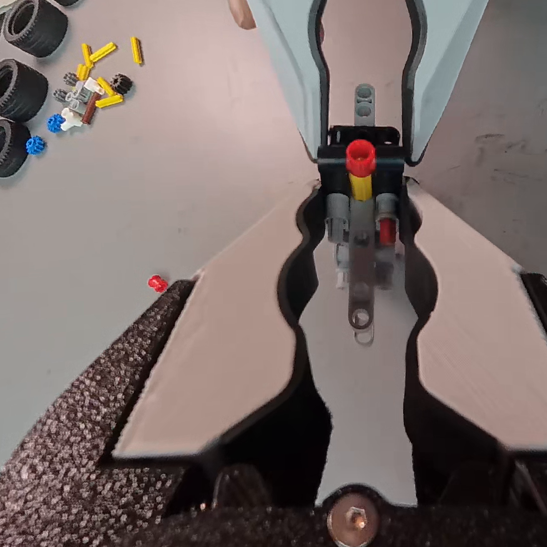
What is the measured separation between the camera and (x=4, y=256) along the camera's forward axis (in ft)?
1.22

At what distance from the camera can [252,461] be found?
0.233ft

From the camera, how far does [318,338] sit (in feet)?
0.70

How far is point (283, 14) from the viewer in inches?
4.60

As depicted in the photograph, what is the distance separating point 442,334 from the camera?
0.08 metres

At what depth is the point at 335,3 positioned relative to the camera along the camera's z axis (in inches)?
9.38

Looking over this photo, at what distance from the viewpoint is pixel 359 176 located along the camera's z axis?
0.395 feet

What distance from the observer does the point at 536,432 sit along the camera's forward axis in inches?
2.38

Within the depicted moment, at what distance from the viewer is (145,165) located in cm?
30.5
